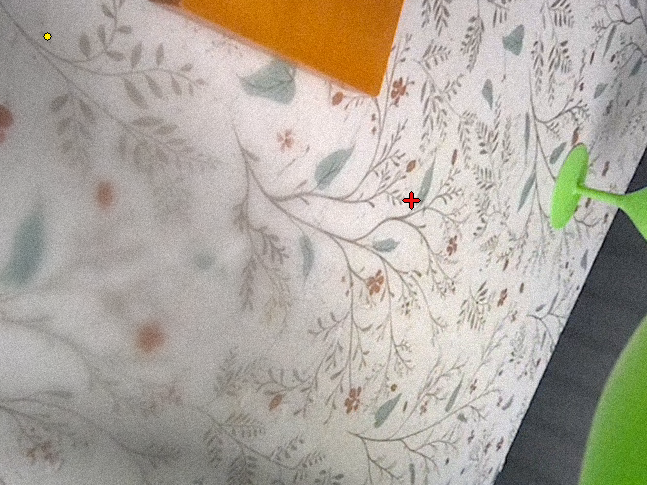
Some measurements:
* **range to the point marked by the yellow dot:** 8.2 in
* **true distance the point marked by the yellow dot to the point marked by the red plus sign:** 9.4 in
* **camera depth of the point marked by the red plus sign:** 15.7 in
